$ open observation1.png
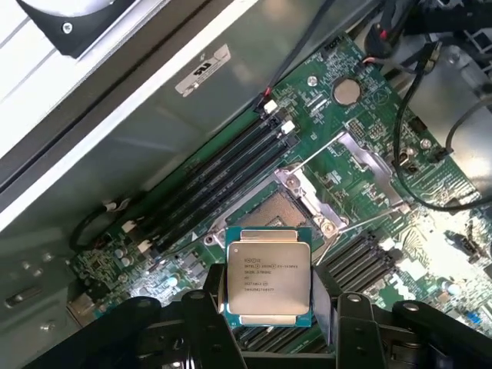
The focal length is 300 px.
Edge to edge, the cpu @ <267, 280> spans 4cm.
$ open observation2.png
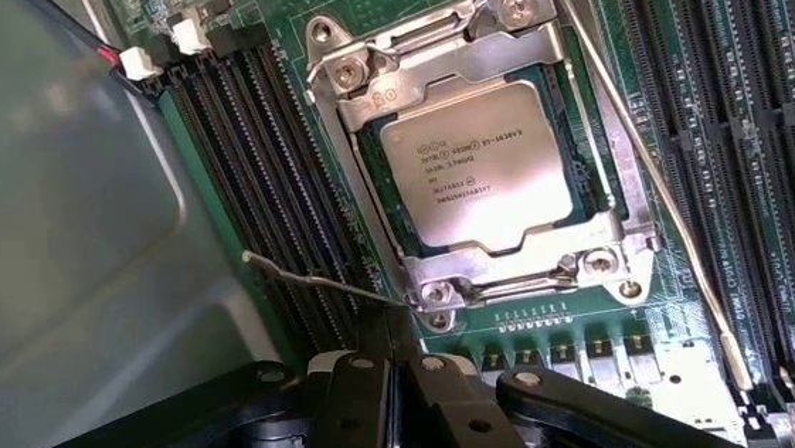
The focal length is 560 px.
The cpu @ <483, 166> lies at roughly 15cm from the camera.
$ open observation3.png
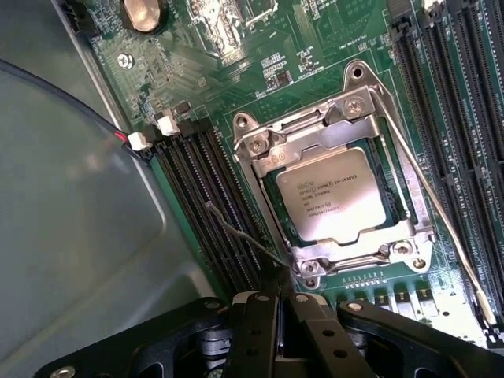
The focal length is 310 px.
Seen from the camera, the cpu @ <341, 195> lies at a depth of 14cm.
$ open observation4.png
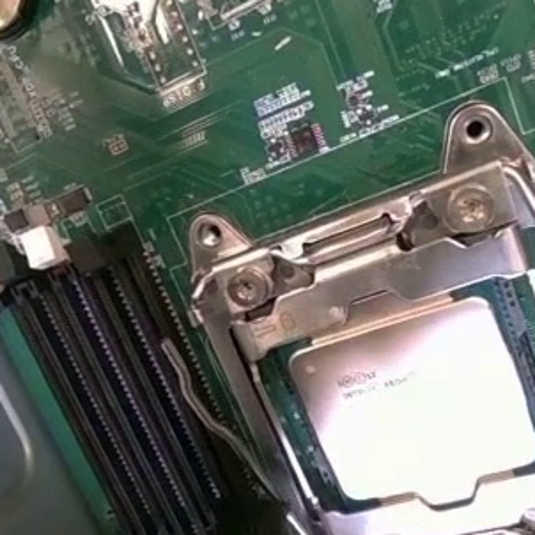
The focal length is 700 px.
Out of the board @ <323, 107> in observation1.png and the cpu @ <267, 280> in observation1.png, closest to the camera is the cpu.
